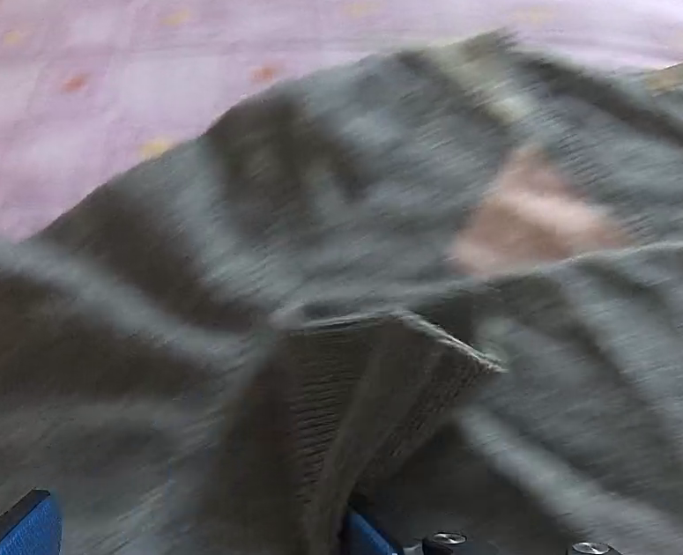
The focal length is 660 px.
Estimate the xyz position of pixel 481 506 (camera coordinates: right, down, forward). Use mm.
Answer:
(38, 57, 159)

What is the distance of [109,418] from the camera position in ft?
0.56

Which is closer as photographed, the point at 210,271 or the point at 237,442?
the point at 237,442

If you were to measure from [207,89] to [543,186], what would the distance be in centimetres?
13.3

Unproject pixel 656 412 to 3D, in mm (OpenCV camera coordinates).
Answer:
(93, 35, 172)

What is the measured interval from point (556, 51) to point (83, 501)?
9.82 inches

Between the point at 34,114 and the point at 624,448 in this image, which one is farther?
the point at 34,114

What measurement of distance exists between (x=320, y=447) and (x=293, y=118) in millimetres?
115

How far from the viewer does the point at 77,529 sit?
15.5 centimetres

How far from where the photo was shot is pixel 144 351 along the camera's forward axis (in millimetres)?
178

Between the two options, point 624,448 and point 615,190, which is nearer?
point 624,448

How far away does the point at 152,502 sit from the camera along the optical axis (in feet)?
0.52

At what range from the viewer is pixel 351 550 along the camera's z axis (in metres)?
0.13

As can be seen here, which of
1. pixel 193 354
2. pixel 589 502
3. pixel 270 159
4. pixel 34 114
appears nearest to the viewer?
pixel 589 502

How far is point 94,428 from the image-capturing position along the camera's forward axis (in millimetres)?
169

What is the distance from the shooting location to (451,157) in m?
0.22

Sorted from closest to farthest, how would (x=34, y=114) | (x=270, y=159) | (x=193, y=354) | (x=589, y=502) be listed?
(x=589, y=502) < (x=193, y=354) < (x=270, y=159) < (x=34, y=114)

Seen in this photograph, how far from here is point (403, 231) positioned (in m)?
0.21

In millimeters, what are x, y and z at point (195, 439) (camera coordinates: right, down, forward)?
(-38, 43, 168)

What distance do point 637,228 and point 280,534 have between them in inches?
6.03

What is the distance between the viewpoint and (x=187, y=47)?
0.27 m

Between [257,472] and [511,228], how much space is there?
0.364ft

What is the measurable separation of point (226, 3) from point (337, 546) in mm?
241
